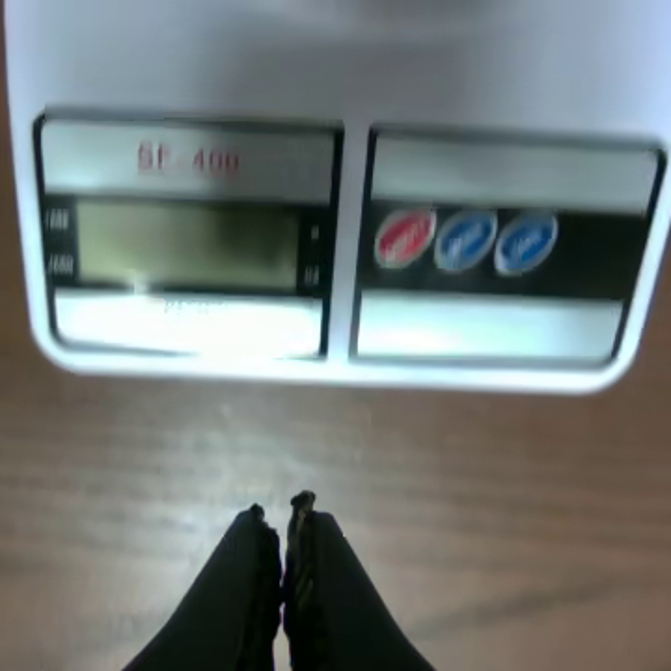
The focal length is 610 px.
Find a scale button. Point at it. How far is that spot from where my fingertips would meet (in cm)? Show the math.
Where the fingertips would meet: pixel (281, 550), depth ≈ 9.5 cm
Scale button: pixel (526, 243), depth ≈ 14.2 cm
Forward = object depth − fingertip depth = 14.2 − 9.5 = 4.7 cm
Right of the fingertips ≈ 5.7 cm
Down from the fingertips ≈ -5.6 cm
Straight-line distance = √(forward² + right² + down²) = √(4.7² + 5.7² + (-5.6)²) = 9.3 cm
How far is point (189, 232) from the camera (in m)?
0.14
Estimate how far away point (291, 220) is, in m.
0.14
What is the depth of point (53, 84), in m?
0.13
